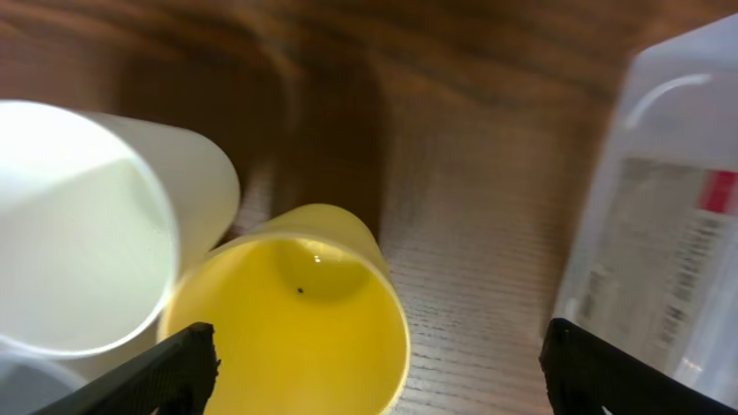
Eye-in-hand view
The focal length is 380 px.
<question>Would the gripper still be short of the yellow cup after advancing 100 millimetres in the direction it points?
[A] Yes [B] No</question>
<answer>B</answer>
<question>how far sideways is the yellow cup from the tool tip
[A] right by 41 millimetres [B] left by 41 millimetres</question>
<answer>B</answer>
